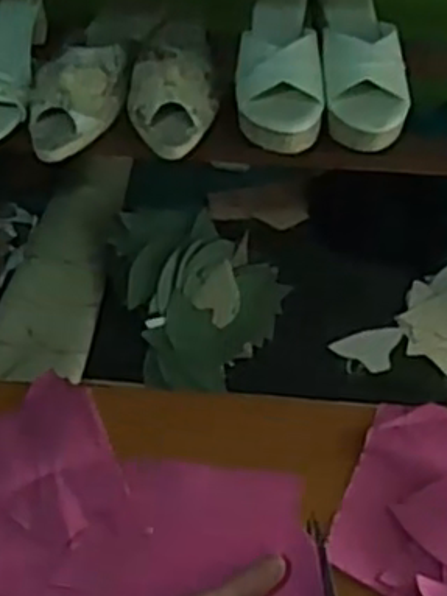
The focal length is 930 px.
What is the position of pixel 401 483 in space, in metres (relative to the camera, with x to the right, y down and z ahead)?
(0.161, 0.169, 0.845)

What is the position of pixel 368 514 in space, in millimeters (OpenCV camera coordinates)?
(130, 195, 835)

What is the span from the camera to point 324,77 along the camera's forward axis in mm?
905

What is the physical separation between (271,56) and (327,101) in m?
0.068

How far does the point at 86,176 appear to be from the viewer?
1.116 metres

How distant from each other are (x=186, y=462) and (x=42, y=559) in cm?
16.0

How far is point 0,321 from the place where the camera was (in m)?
1.036

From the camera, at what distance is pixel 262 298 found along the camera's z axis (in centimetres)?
108.4

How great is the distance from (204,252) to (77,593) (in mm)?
440

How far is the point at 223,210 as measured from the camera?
121.0cm

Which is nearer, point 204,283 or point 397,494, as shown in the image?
point 397,494

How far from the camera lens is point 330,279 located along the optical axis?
1118 mm

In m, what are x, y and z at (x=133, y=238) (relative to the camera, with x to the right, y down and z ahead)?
(-0.102, -0.066, 1.049)

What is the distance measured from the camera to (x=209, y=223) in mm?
1105

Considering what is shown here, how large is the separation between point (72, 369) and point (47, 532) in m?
0.236

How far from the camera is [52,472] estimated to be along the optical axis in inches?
33.56

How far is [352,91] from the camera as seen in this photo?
2.967 feet

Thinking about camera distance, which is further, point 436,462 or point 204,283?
point 204,283

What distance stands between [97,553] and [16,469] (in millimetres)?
115

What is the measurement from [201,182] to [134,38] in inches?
11.02
